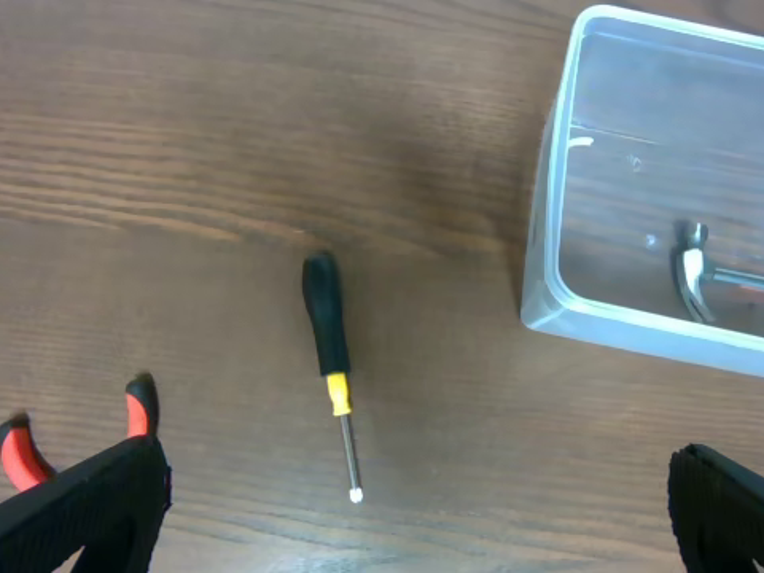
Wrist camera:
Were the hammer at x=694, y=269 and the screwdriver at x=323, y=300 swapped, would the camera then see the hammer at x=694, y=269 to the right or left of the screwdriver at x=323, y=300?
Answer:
left
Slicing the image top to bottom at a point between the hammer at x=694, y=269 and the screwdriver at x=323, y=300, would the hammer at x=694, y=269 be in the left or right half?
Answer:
right
